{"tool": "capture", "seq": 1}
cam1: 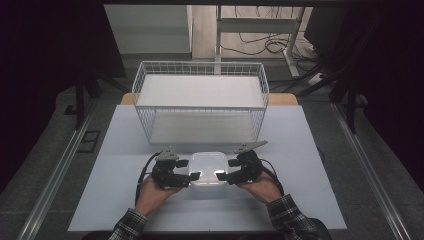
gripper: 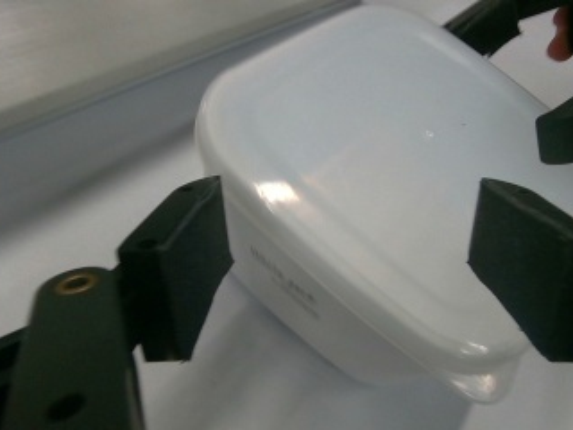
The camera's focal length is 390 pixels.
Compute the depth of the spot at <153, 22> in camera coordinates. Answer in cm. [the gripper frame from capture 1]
20.9
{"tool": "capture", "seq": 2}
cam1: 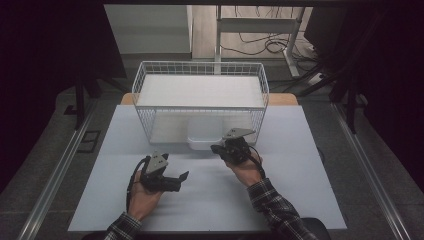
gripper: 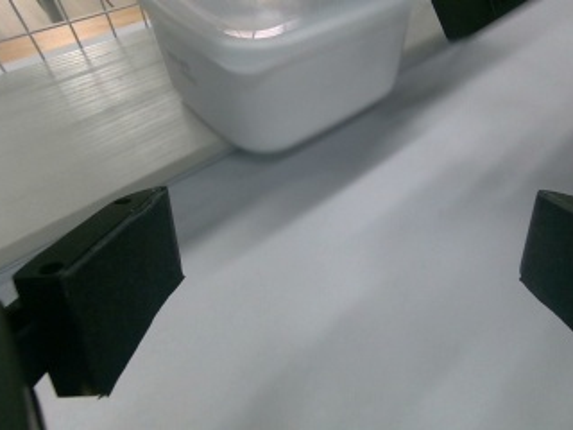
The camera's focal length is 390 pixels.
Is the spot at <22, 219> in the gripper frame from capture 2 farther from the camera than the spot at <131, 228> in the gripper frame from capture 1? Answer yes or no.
Yes.
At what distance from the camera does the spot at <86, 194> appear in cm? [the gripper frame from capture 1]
16.6
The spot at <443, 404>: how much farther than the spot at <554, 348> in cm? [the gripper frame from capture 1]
6.7
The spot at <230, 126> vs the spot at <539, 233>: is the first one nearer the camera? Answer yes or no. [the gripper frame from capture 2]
No.
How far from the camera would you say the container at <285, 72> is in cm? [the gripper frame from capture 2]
17.7
